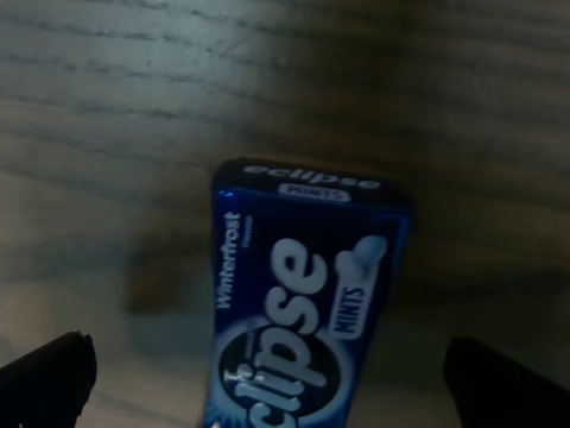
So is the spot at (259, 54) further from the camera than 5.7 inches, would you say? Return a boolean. False
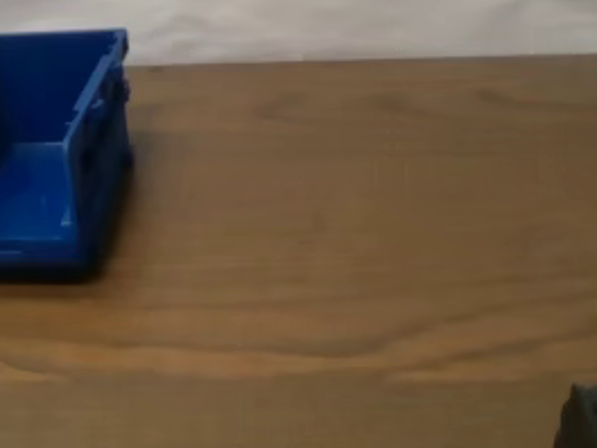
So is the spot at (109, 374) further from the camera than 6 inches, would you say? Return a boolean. True
